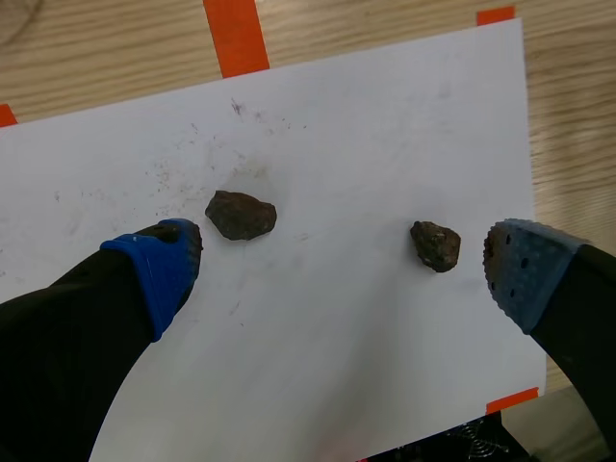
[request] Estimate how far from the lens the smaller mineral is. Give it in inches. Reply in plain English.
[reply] Roughly 6.7 inches from the viewpoint.
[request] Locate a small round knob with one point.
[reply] I'd need a view that shows the small round knob, and this one doesn't.
